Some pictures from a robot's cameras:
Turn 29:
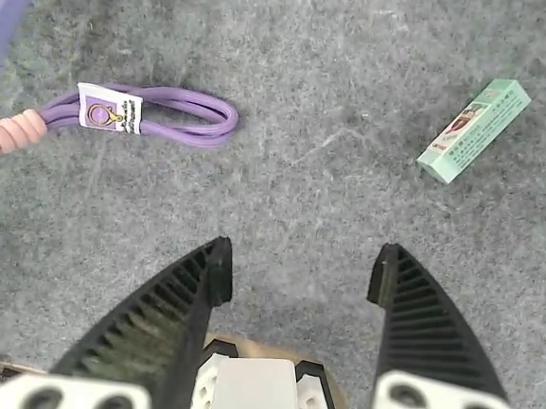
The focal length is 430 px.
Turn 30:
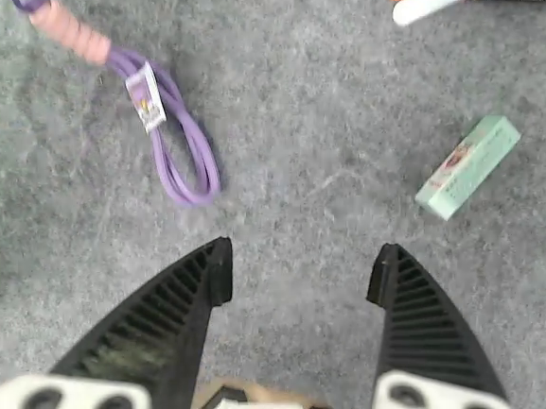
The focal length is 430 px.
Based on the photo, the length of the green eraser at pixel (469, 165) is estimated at 6 centimeters.
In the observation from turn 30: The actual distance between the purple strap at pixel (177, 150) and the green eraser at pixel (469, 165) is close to 16 centimeters.
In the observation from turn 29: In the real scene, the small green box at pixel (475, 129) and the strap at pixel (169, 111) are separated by 16 centimeters, point to point.
